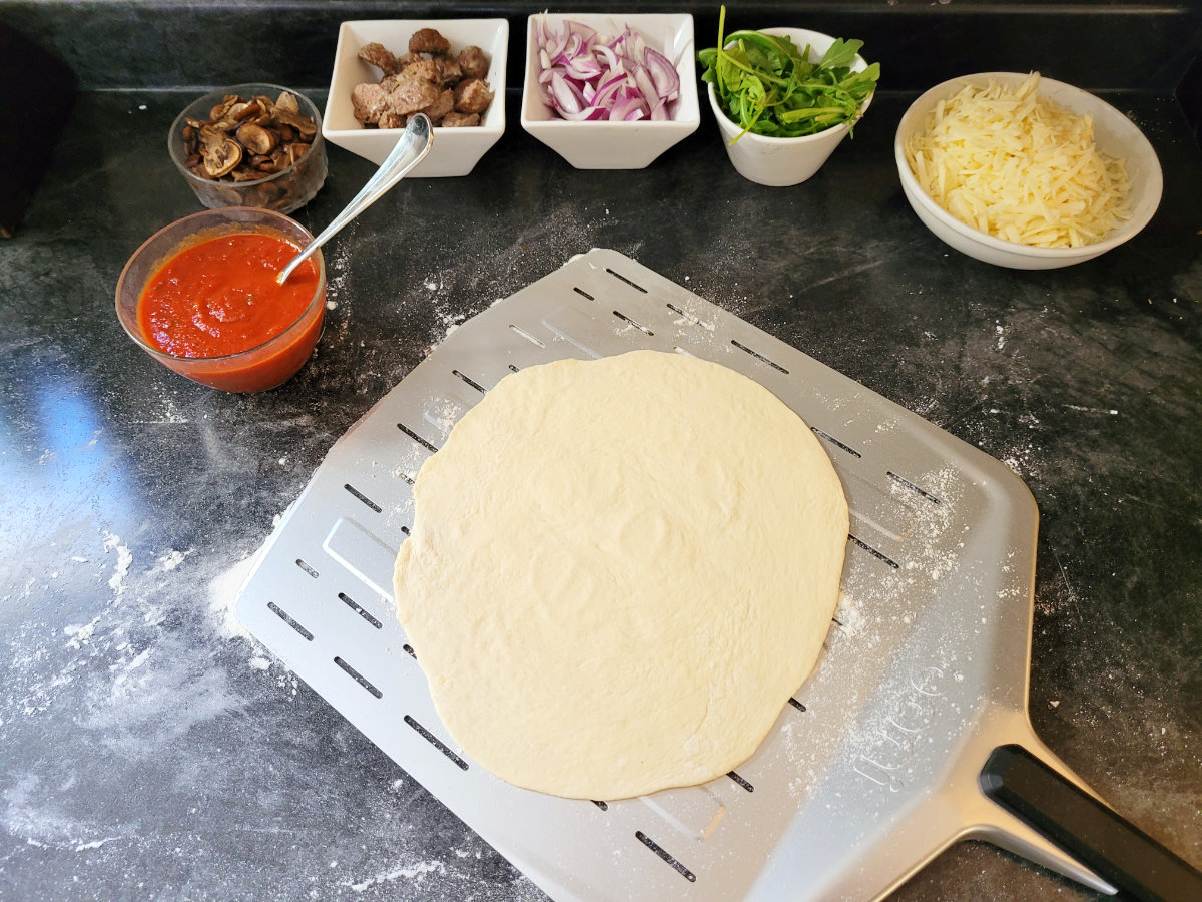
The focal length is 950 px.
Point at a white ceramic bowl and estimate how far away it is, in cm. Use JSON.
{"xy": [1107, 142], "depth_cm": 71.8}
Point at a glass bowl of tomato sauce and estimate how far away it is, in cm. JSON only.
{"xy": [224, 299], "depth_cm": 64.5}
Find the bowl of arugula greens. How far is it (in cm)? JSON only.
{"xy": [786, 98], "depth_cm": 69.3}
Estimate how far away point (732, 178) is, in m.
0.766
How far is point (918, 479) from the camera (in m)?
0.626
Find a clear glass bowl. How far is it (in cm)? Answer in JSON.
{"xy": [239, 363], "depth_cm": 62.4}
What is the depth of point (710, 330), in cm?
68.3
